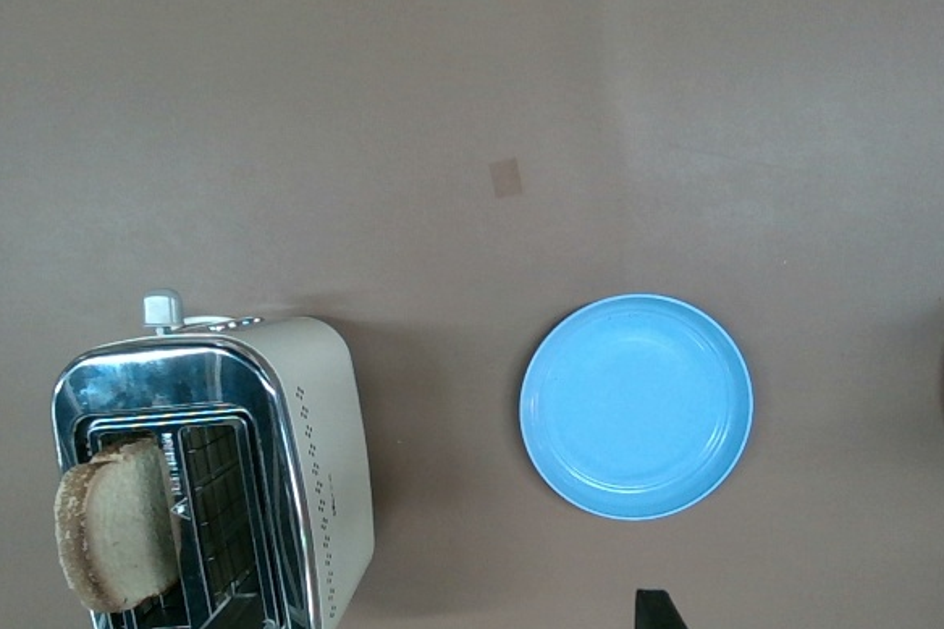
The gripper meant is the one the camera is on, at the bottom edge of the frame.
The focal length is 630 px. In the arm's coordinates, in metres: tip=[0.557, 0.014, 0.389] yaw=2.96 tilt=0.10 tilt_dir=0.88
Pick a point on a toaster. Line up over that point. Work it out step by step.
Toaster: pixel (246, 400)
Going straight down, the gripper lands at: (503, 359)
Gap right in the picture ≈ -0.151 m
Gap up in the picture ≈ 0.008 m (measured in the arm's xy plane; from this camera angle, the point appears below the landing spot)
Picture right, in the arm's axes = (cos(yaw), sin(yaw)) = (cos(2.96), sin(2.96)) = (-0.984, 0.181)
Picture up, in the arm's axes = (-sin(yaw), cos(yaw)) = (-0.181, -0.984)
Move = gap right × picture right + gap up × picture up = -0.151 × (-0.984, 0.181) + 0.008 × (-0.181, -0.984) = (0.147, -0.035) m
New position = tip + move = (0.557, 0.014) + (0.147, -0.035) = (0.704, -0.021) m
Distance to move = √(0.147² + (-0.035)²) = 0.151 m
Already lined up (within 0.02 m)? 0.151 ≥ 0.02, so no
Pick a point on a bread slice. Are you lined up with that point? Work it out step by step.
Bread slice: pixel (117, 523)
Going straight down, the gripper lands at: (503, 359)
Gap right in the picture ≈ -0.227 m
Gap up in the picture ≈ -0.062 m
Picture right, in the arm's axes = (cos(yaw), sin(yaw)) = (cos(2.96), sin(2.96)) = (-0.984, 0.181)
Picture up, in the arm's axes = (-sin(yaw), cos(yaw)) = (-0.181, -0.984)
Move = gap right × picture right + gap up × picture up = -0.227 × (-0.984, 0.181) + (-0.062) × (-0.181, -0.984) = (0.235, 0.020) m
New position = tip + move = (0.557, 0.014) + (0.235, 0.020) = (0.792, 0.034) m
Distance to move = √(0.235² + 0.020²) = 0.236 m
Lined up (within 0.02 m)? 0.236 ≥ 0.02, so no
